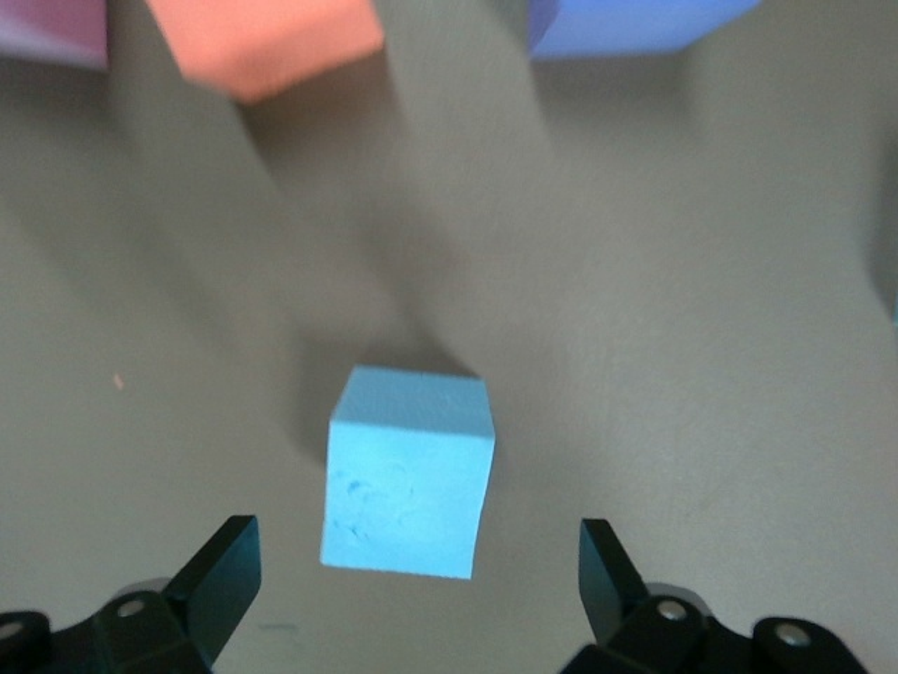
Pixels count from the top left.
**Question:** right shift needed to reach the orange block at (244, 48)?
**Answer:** no

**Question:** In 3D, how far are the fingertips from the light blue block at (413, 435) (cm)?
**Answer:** roughly 3.9 cm

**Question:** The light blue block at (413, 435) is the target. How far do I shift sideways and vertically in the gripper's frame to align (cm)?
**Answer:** left 0.4 cm / up 2.8 cm

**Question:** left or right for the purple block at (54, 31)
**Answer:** left

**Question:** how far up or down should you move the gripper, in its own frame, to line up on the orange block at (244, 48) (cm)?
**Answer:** up 14.8 cm

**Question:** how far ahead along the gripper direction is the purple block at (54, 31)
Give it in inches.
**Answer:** roughly 1.2 in

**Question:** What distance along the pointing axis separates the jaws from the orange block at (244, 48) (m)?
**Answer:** roughly 0.006 m

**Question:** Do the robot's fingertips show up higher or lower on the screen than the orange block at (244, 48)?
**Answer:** lower

